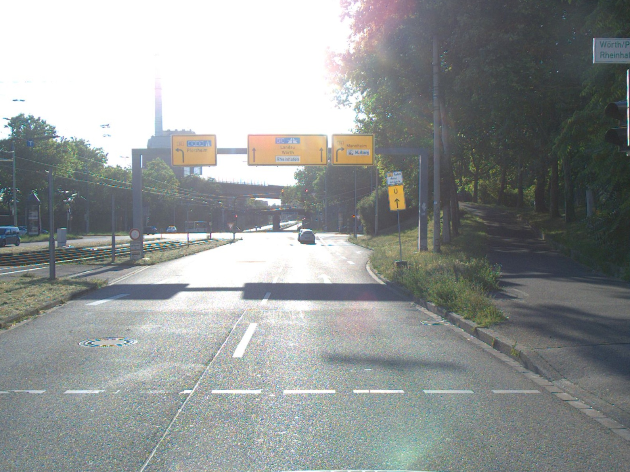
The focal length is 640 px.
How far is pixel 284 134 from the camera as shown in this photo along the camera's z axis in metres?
35.7

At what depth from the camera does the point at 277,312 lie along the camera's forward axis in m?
12.6

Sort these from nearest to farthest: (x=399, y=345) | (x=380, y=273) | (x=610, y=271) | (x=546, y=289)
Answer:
(x=399, y=345) → (x=546, y=289) → (x=610, y=271) → (x=380, y=273)

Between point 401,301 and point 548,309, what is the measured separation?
4222 millimetres

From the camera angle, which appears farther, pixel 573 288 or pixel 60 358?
pixel 573 288

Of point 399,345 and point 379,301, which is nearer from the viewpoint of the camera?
point 399,345

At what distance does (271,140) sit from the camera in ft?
117

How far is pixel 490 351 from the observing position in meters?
8.39

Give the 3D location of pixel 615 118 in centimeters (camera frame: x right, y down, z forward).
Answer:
(708, -263, 1486)

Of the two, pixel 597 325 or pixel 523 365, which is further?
pixel 597 325

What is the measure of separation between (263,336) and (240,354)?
1.49 metres

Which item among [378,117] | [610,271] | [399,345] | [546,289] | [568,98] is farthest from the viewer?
[378,117]

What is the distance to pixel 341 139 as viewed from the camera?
35803 millimetres

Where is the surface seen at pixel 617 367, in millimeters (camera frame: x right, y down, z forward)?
(3292, 1367, 6888)

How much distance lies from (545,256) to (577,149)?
48.5 feet

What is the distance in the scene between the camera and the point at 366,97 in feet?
158

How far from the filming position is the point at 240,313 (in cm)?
1241

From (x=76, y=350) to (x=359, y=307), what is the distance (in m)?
6.53

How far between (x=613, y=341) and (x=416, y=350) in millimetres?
2476

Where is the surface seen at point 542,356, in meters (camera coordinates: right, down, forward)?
(2.68, 1.36, 7.49)

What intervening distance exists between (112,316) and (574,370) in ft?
27.1

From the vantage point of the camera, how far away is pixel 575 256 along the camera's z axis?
81.7ft

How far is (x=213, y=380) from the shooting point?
6.72m
